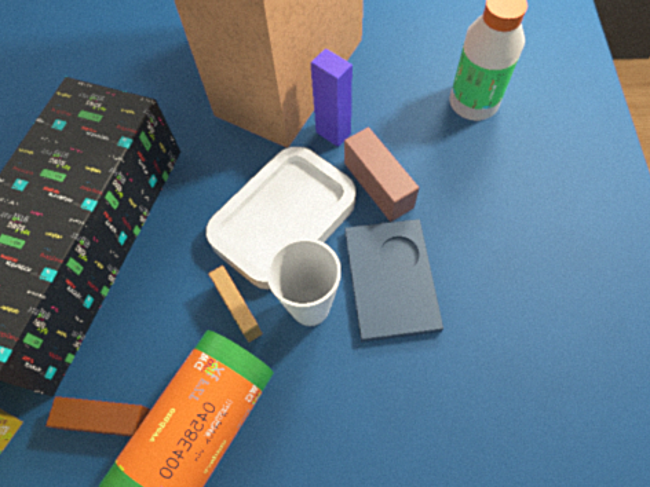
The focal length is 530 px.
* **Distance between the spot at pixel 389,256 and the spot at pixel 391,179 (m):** 0.061
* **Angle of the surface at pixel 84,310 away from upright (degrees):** 0
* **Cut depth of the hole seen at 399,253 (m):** 0.004
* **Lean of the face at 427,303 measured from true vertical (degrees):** 90
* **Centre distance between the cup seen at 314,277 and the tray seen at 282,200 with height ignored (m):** 0.080
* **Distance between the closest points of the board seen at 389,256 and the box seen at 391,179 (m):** 0.004
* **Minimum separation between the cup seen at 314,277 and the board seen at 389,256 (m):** 0.019
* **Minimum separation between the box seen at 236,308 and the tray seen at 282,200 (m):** 0.008
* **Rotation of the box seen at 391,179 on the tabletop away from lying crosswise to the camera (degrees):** 57
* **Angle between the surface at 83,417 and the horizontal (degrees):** 0
